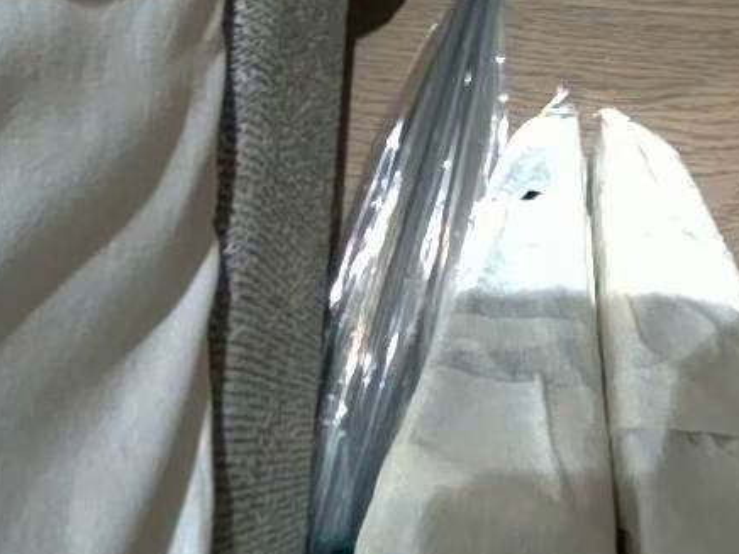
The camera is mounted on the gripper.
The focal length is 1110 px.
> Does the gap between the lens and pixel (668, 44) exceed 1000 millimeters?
no
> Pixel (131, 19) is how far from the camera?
approx. 260 millimeters
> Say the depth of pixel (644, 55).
approx. 683 millimeters
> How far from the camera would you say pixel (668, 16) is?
approx. 685 millimeters
